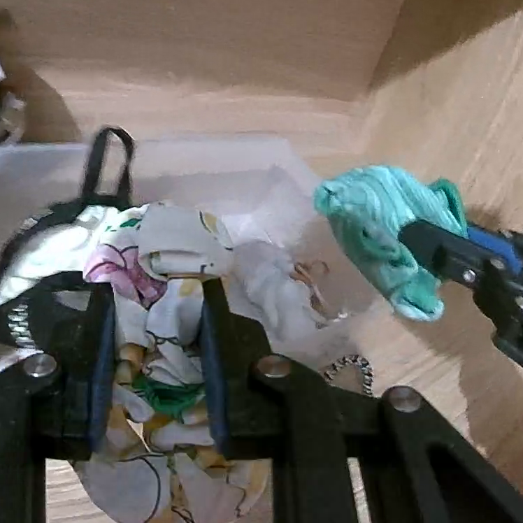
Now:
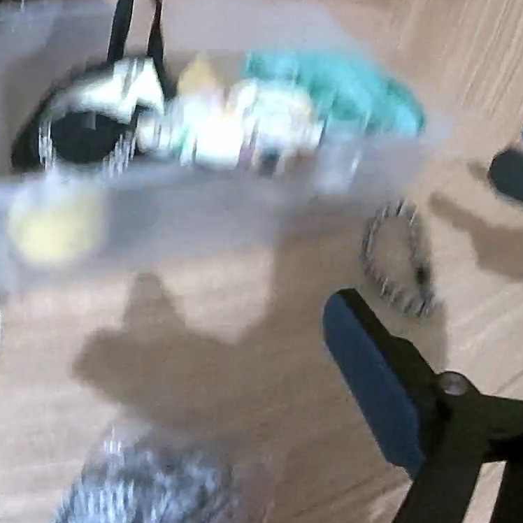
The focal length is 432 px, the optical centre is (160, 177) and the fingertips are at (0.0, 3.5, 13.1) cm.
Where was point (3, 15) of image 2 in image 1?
out of view
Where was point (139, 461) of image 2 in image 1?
out of view
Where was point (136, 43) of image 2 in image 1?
[106, 193]
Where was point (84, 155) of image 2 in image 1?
[56, 319]
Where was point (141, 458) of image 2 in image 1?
out of view
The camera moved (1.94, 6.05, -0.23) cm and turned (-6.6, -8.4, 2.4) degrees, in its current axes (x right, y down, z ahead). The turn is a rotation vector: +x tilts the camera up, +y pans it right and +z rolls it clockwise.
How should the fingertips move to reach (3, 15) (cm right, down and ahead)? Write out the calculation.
In image 1: out of view, so can't triangulate
Estimated depth ≈ 22.7 cm
Right of the camera ≈ -9.2 cm
Down from the camera ≈ -9.4 cm
From the fingertips = (right, down, depth) − fingertips = (-9.2, -9.4, 22.7) − (0.0, 3.5, 13.1) = (-9.2, -12.9, 9.6) cm
Is that point where the fingertips would close? no
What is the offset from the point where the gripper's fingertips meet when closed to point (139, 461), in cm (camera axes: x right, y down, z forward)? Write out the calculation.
In image 1: out of view, so can't triangulate
Estimated depth ≈ 12.1 cm
Right of the camera ≈ -0.7 cm
Down from the camera ≈ 9.5 cm
From the fingertips = (right, down, depth) − fingertips = (-0.7, 9.5, 12.1) − (0.0, 3.5, 13.1) = (-0.7, 6.0, -1.0) cm
Is that point where the fingertips would close? no
